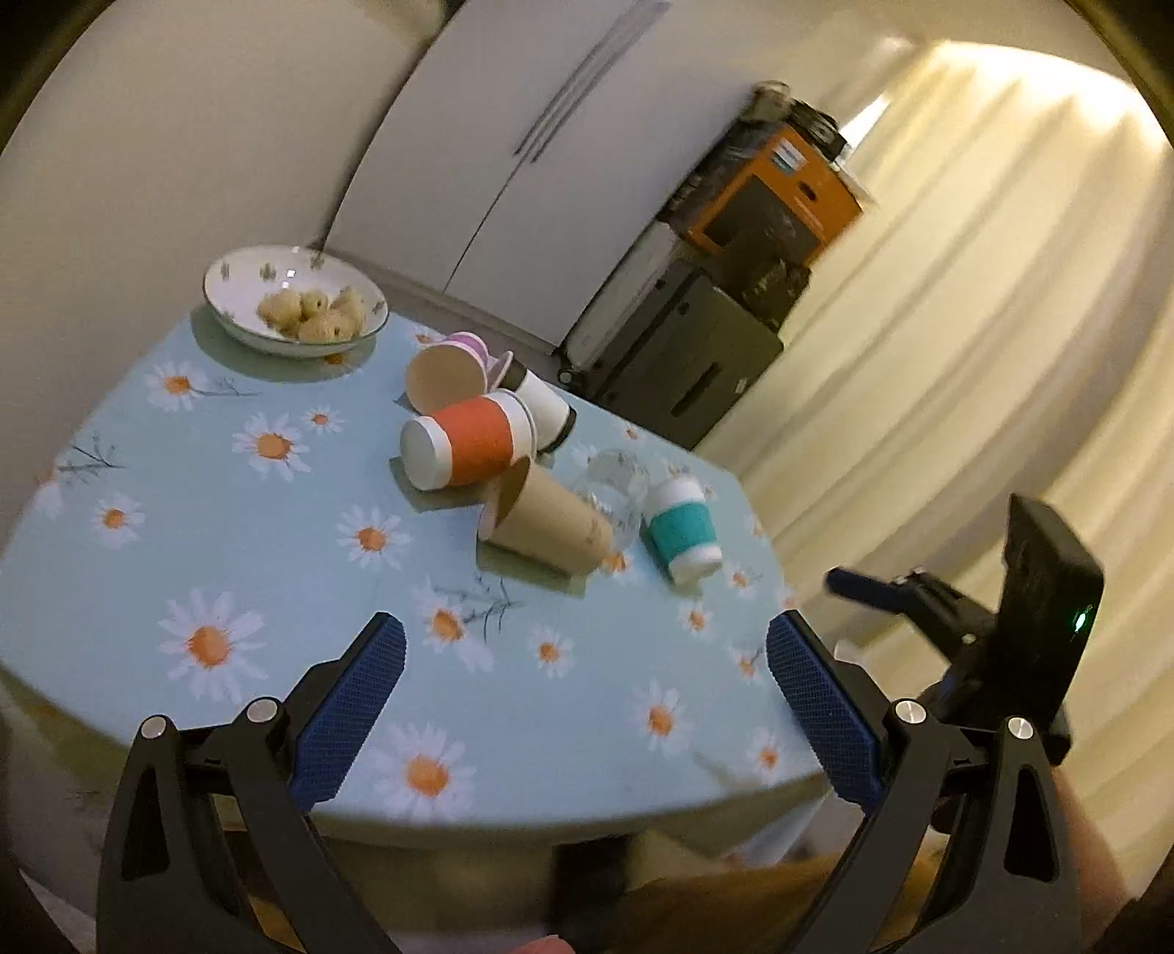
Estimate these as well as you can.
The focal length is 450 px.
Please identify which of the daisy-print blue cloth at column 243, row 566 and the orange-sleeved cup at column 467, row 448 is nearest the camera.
The daisy-print blue cloth.
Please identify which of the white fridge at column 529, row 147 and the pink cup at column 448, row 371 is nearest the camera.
The pink cup.
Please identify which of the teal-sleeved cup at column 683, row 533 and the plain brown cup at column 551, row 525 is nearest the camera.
The plain brown cup.
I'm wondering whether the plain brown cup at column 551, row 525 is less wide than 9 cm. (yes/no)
Yes.
